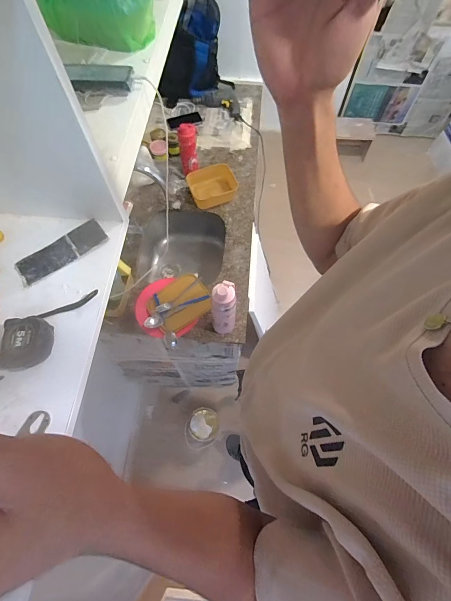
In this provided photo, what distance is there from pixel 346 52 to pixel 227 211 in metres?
1.155

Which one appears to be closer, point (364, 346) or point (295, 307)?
point (364, 346)

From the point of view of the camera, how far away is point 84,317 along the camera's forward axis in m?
0.495

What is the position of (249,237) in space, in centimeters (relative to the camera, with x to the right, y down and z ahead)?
(10.2, -26.6, 134.7)

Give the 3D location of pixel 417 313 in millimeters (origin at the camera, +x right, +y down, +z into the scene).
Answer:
(148, 11, 242)

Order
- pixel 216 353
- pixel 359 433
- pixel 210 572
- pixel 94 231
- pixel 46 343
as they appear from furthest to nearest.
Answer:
pixel 216 353 → pixel 94 231 → pixel 46 343 → pixel 210 572 → pixel 359 433

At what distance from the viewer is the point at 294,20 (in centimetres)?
26.9

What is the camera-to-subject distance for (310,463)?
0.925ft

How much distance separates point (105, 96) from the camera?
64.1 cm

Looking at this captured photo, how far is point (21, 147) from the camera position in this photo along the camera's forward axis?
16.98 inches

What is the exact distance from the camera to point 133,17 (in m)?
0.696

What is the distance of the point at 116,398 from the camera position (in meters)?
1.918

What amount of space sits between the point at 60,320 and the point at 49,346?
52 mm

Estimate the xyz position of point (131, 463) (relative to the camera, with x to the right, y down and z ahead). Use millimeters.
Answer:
(-508, 879, 1664)

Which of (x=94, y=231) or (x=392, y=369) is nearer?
(x=392, y=369)

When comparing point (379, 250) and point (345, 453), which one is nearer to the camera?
point (345, 453)

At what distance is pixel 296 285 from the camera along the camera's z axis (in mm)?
2285

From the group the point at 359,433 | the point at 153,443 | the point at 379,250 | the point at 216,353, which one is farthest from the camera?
the point at 153,443

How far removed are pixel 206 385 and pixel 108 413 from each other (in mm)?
602

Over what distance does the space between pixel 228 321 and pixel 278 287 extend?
1276 millimetres

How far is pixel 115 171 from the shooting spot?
604 millimetres

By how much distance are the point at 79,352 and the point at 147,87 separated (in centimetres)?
57.2
